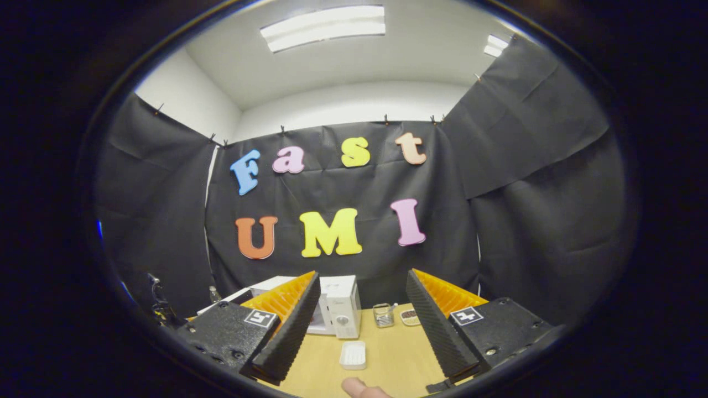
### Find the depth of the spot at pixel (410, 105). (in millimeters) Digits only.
1762

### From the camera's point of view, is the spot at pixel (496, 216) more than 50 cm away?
Yes

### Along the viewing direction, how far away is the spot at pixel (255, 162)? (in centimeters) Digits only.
108.9

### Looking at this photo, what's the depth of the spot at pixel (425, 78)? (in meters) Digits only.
1.925

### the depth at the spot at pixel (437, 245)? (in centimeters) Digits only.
97.3

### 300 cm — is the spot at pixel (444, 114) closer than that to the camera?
Yes

